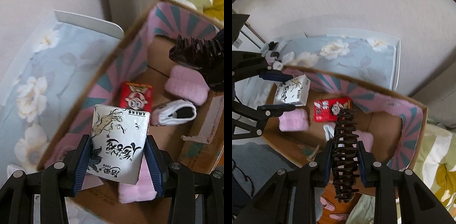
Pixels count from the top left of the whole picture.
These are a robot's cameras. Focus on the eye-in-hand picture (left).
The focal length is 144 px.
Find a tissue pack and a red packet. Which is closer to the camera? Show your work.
Tissue pack: pixel (120, 143), depth ≈ 11.1 cm
Red packet: pixel (137, 97), depth ≈ 22.7 cm
Comparison: 11.1 < 22.7
Closer: tissue pack
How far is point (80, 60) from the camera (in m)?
0.287
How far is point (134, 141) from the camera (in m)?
0.109
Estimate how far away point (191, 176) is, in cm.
6.4
